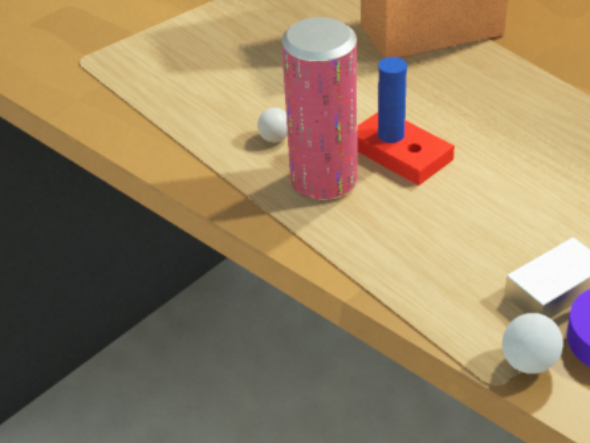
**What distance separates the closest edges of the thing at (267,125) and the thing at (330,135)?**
About 30 mm

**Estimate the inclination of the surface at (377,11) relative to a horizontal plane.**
About 90°

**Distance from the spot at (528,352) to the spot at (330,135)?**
About 227 mm

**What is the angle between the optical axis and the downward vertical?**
About 49°

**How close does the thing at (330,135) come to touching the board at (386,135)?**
About 20 mm

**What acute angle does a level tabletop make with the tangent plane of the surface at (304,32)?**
About 0°

